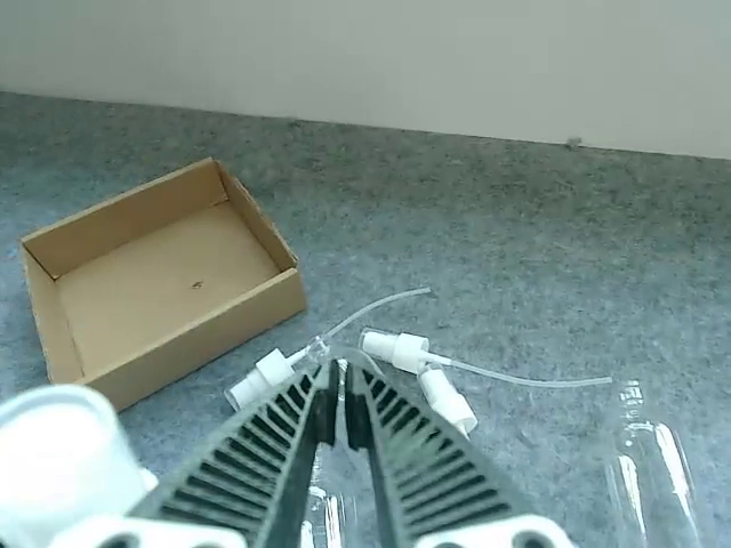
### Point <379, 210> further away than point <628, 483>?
Yes

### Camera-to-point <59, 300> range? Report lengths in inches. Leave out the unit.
15.0

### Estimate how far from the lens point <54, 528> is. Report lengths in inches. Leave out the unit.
6.3

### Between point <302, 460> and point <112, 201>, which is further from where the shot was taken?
point <112, 201>

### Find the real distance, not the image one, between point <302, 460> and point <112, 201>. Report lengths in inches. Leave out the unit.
13.9

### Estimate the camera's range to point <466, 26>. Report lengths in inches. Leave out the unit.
15.9

